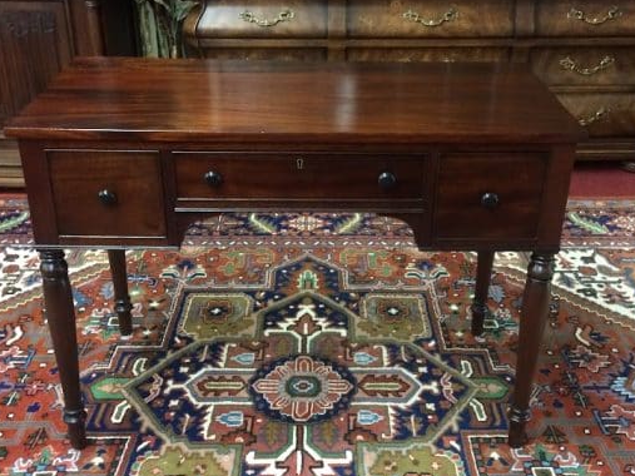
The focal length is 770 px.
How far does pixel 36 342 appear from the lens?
239 centimetres

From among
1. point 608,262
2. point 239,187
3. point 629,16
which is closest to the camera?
point 239,187

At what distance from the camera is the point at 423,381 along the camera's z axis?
222cm

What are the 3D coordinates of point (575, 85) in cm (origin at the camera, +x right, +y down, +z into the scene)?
(116, -68, 347)

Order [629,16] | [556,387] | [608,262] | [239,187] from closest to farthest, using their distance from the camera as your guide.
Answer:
[239,187]
[556,387]
[608,262]
[629,16]

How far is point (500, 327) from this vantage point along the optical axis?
2469mm

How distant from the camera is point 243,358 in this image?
2.32m

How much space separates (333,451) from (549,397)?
0.65 metres

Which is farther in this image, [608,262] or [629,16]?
[629,16]

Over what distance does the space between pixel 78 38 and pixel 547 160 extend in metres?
2.29

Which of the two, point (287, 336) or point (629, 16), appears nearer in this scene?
point (287, 336)

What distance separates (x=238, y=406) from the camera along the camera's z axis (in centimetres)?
212

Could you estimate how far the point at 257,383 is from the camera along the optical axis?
221 cm

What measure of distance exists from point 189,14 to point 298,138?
1.97m

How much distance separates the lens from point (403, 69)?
2.14 meters

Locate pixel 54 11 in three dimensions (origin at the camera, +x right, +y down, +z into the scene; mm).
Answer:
(-1084, -932, 3218)

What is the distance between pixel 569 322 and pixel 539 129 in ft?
3.41

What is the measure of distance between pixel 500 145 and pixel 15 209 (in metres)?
2.33

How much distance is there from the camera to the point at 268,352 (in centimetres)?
235

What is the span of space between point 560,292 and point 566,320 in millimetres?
171

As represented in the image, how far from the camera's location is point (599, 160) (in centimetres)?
366

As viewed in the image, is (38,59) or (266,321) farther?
(38,59)

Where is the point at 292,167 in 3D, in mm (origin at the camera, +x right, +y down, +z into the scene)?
(-54, -153, 1681)
